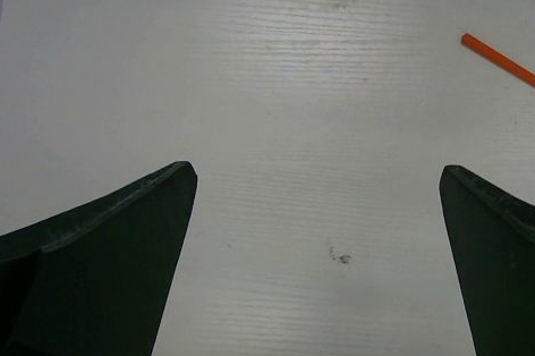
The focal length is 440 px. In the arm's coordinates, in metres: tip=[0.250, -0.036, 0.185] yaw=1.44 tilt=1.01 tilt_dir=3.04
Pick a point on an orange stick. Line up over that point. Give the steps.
Orange stick: pixel (472, 42)
Spot straight below the gripper: (335, 176)
Error right in the image ≈ 0.099 m
Error up in the image ≈ 0.097 m
Image right, in the arm's axes = (cos(yaw), sin(yaw)) = (cos(1.44), sin(1.44)) = (0.130, 0.991)
Image up, in the arm's axes = (-sin(yaw), cos(yaw)) = (-0.991, 0.130)
Move = error right × image right + error up × image up = 0.099 × (0.130, 0.991) + 0.097 × (-0.991, 0.130) = (-0.083, 0.111) m
Goal = tip + move = (0.250, -0.036) + (-0.083, 0.111) = (0.167, 0.075) m
Distance to move = √((-0.083)² + 0.111²) = 0.139 m
Lined up already (within 0.02 m)? 0.139 ≥ 0.02, so no
